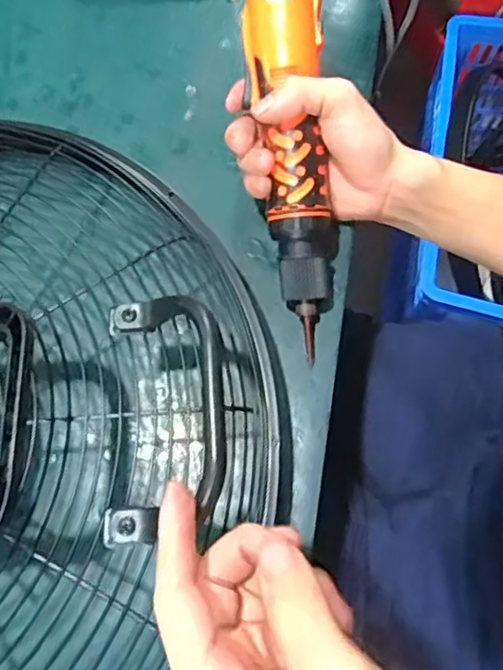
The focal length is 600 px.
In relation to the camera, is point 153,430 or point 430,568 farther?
point 430,568

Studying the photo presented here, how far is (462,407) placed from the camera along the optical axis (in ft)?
1.569

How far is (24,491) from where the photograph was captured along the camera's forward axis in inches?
15.10

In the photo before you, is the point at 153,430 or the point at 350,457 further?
the point at 350,457

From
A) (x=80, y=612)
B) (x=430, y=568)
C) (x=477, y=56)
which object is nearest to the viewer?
(x=80, y=612)

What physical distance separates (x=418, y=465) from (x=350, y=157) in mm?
252

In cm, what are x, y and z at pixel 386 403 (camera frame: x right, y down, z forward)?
(11.0, 5.1, 51.4)

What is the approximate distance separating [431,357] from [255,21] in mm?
304

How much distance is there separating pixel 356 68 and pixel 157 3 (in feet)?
0.606

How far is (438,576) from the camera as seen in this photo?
17.82 inches

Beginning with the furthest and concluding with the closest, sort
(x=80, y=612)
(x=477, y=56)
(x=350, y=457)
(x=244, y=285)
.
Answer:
(x=477, y=56)
(x=350, y=457)
(x=244, y=285)
(x=80, y=612)

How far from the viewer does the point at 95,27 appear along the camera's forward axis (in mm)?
477

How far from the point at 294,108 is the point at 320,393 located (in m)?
0.178

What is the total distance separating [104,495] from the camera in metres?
0.381

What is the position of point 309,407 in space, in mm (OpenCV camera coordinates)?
(36, 41, 389)

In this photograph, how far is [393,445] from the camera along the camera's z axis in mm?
504

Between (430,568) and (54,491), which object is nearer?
(54,491)

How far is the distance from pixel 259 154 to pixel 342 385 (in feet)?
0.770

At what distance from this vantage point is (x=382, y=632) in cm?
44.0

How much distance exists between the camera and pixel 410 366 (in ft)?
1.681

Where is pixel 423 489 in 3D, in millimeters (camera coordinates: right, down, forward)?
(128, 110, 482)

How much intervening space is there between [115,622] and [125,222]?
0.787 ft

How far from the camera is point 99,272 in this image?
16.49 inches
